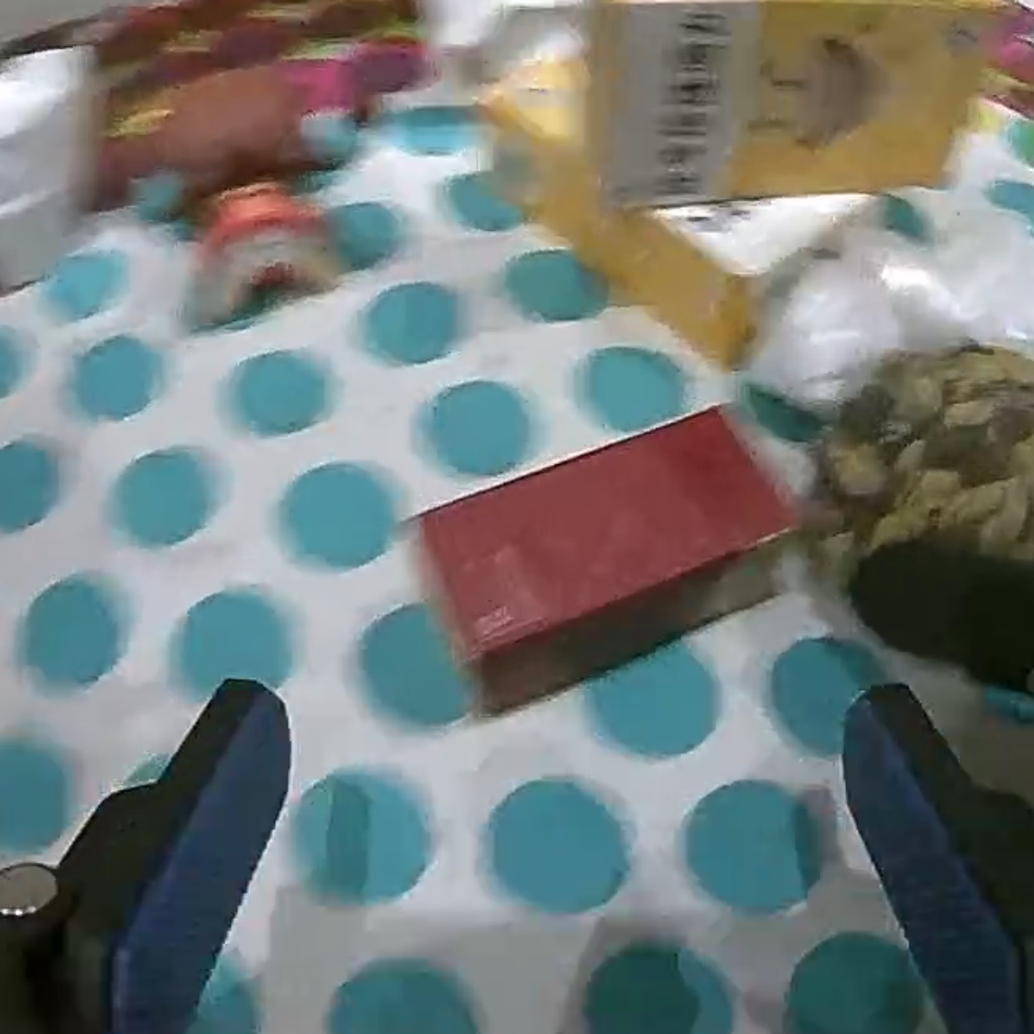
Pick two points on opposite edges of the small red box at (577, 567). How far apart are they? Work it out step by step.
True span ≈ 6.0 cm
Opposite edges: (440, 621), (780, 490)
Span in pixels = √((780 − 440)² + (621 − 490)²) = 364 px
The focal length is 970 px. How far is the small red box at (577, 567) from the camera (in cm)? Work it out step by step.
Depth = focal length × true span / span in pixels = 970 × 6.0 / 364 = 16.0 cm
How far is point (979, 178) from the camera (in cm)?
25.6
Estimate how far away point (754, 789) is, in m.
0.158
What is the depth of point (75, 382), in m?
0.204
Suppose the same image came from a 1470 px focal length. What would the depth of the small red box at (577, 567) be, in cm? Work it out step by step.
Depth = focal length × true span / span in pixels = 1470 × 6.0 / 364 = 24.2 cm
